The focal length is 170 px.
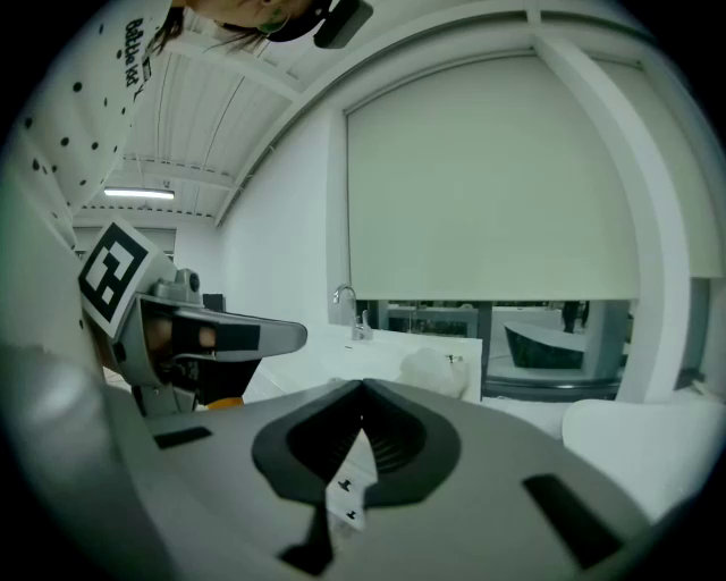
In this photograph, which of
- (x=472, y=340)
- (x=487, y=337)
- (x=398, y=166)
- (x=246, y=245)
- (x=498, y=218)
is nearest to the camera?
(x=472, y=340)

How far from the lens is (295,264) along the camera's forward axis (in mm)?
1136

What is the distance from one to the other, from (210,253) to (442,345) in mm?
4526

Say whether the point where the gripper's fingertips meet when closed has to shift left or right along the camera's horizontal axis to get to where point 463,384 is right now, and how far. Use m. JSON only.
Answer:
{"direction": "right", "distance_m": 0.214}

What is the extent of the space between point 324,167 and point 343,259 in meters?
0.617

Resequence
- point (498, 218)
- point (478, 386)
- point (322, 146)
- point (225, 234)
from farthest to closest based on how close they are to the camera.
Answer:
point (225, 234) → point (322, 146) → point (498, 218) → point (478, 386)

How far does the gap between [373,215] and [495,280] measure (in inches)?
28.33

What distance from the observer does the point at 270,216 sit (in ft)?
4.559

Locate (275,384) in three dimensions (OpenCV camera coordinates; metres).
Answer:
(-0.211, 0.210, 0.347)

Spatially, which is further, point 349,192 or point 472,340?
point 349,192

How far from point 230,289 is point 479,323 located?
3.197 metres

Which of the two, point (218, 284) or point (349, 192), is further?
point (218, 284)

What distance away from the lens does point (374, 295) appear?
97.5 centimetres

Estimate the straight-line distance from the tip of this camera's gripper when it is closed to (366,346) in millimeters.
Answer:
616

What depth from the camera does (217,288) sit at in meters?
3.068

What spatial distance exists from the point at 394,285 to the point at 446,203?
481mm

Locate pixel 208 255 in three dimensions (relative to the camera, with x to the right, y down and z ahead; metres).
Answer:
(-3.432, -0.837, 2.927)

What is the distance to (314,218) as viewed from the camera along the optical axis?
1.000 meters

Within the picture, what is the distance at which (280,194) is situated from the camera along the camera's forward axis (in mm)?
1273

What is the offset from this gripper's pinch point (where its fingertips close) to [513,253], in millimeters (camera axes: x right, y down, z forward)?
(607, -218, 455)

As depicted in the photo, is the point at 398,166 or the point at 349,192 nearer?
the point at 398,166

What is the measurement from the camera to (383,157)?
87.5 cm

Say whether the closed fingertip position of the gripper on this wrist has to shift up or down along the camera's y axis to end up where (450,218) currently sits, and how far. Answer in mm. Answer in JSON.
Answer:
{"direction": "up", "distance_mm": 401}

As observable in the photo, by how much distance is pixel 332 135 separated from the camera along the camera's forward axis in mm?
947

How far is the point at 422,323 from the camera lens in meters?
1.421

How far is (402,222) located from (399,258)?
0.187 meters

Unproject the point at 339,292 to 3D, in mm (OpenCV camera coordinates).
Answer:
(-100, -8, 659)
